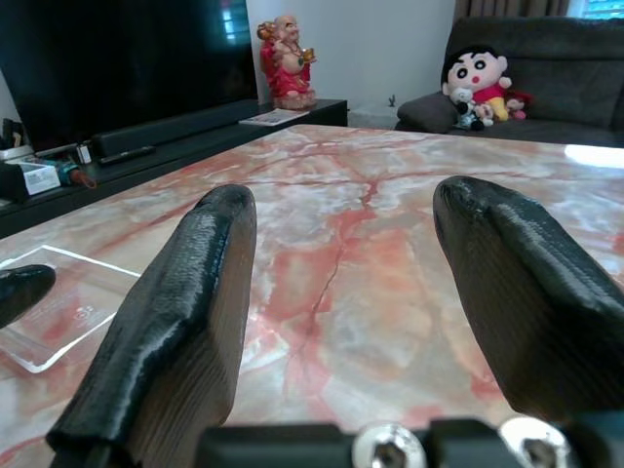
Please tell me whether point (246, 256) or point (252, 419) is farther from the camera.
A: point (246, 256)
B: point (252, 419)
B
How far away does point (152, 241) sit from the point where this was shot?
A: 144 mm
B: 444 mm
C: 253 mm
B
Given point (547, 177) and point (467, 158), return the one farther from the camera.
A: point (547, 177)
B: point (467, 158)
B
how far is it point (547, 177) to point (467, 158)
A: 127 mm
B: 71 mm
A
